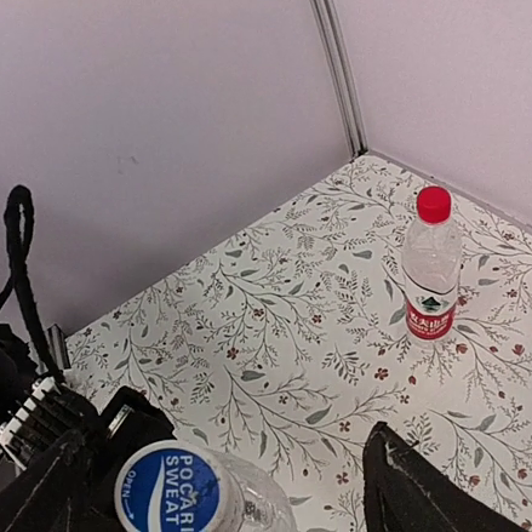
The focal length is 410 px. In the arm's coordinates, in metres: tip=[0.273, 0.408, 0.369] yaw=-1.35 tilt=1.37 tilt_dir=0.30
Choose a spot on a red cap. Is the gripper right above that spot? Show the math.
Red cap: pixel (434, 204)
Going straight down, the gripper lands at: (225, 450)
Error right in the image ≈ 0.145 m
Error up in the image ≈ 0.230 m
Image right, in the arm's axes = (cos(yaw), sin(yaw)) = (cos(-1.35), sin(-1.35)) = (0.219, -0.976)
Image up, in the arm's axes = (-sin(yaw), cos(yaw)) = (0.976, 0.219)
Move = error right × image right + error up × image up = 0.145 × (0.219, -0.976) + 0.230 × (0.976, 0.219) = (0.256, -0.091) m
New position = tip + move = (0.273, 0.408) + (0.256, -0.091) = (0.529, 0.317) m
Distance to move = √(0.256² + (-0.091)²) = 0.272 m
Lined up (within 0.02 m)? 0.272 ≥ 0.02, so no
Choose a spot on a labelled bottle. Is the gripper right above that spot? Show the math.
Labelled bottle: pixel (432, 253)
Going straight down, the gripper lands at: (225, 450)
Error right in the image ≈ 0.139 m
Error up in the image ≈ 0.227 m
Image right, in the arm's axes = (cos(yaw), sin(yaw)) = (cos(-1.35), sin(-1.35)) = (0.219, -0.976)
Image up, in the arm's axes = (-sin(yaw), cos(yaw)) = (0.976, 0.219)
Move = error right × image right + error up × image up = 0.139 × (0.219, -0.976) + 0.227 × (0.976, 0.219) = (0.252, -0.086) m
New position = tip + move = (0.273, 0.408) + (0.252, -0.086) = (0.525, 0.322) m
Distance to move = √(0.252² + (-0.086)²) = 0.266 m
Lined up (within 0.02 m)? 0.266 ≥ 0.02, so no
